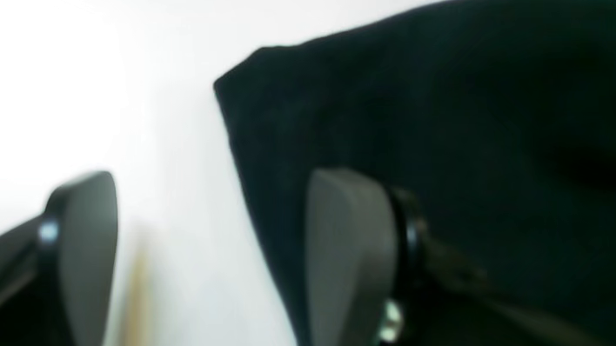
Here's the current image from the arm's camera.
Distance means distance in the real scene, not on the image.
The distance from the point at (351, 6) to the point at (45, 123) is 10 cm.
Looking through the camera, the cloth at (523, 129) is about 15 cm away.
As for the point at (45, 123) and the point at (351, 6), the farther away is the point at (351, 6).
Measured from the camera, the point at (459, 146) is 14 cm away.
Between the point at (504, 124) and the point at (361, 287), the nearer to the camera turns out to be the point at (361, 287).
The z-distance from the camera to the point at (293, 13) is 15 cm.
